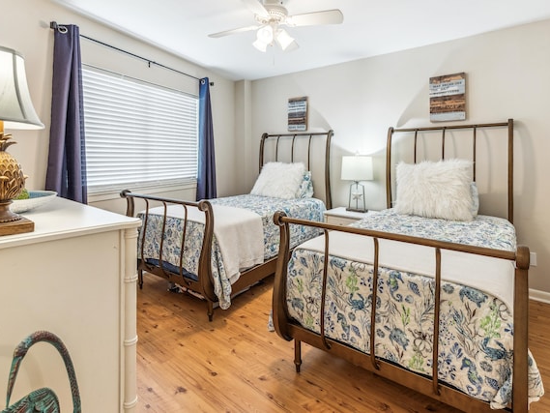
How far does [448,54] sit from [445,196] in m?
1.50

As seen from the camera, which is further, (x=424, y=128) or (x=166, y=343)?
(x=424, y=128)

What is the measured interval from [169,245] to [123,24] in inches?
79.9

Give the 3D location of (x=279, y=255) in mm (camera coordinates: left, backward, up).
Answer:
(-25, -1765, -277)

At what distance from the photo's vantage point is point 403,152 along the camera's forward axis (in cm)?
336

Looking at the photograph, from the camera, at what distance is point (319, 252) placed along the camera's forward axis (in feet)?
5.39

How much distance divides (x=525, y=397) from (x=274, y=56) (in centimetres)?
347

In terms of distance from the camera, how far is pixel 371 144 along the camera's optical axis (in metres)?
3.59

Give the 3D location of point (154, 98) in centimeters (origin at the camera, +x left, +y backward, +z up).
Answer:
(133, -341, 119)

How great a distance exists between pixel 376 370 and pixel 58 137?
2.72m

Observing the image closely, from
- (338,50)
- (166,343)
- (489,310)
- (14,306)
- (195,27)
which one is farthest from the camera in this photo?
(338,50)

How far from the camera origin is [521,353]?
110 cm

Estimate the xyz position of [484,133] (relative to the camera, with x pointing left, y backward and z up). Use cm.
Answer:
(-192, -294, 67)

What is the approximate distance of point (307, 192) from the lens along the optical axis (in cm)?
383

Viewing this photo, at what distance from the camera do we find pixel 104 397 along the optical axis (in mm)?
1051

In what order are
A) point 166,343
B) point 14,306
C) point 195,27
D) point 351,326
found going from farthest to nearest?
point 195,27, point 166,343, point 351,326, point 14,306

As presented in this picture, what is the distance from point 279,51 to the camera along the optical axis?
3387 mm

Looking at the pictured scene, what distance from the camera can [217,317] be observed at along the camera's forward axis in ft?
7.93

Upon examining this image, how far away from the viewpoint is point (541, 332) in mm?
2269

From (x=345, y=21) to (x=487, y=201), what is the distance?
6.78 feet

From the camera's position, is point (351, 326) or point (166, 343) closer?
point (351, 326)

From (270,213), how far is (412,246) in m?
1.48

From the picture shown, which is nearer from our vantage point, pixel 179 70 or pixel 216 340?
pixel 216 340
